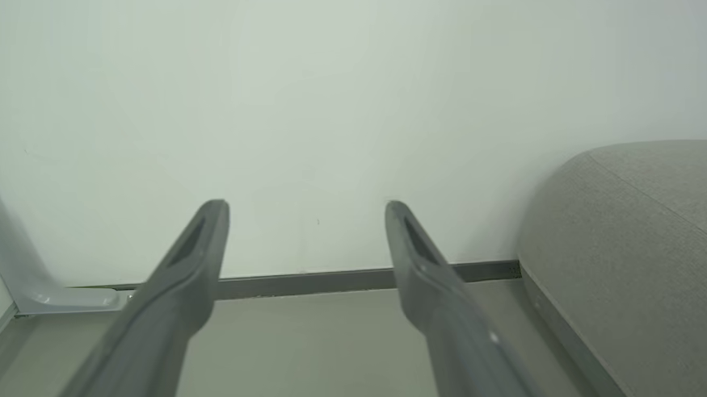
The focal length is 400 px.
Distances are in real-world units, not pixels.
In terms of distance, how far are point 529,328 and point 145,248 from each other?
0.701m

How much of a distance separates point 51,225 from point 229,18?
446mm

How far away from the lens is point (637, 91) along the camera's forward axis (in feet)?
2.237

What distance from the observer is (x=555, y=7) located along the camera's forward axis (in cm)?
58.4

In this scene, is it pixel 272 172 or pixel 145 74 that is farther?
pixel 272 172

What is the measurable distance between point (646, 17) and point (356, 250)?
57.7 centimetres

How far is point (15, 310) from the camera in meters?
0.581

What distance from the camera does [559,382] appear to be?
656mm

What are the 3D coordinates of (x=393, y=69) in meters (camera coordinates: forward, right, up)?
(0.583, 0.058, 0.188)

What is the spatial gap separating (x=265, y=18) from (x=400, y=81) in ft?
0.698

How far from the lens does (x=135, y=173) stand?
0.577m

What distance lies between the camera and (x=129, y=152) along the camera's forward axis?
1.832ft

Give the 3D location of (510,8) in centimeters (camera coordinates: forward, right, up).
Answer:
(57.1, 21.7, 26.6)

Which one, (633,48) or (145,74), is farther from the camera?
(633,48)

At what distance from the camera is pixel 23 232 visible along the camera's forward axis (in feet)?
1.912

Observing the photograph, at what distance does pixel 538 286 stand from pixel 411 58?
425mm

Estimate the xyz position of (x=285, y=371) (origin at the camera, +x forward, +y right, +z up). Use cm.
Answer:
(62.0, -10.8, -27.8)

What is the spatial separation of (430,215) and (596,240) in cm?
25.2

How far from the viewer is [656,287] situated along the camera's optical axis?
1.636ft

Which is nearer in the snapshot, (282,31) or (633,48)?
(282,31)

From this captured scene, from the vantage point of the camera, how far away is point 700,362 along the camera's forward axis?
0.446 meters
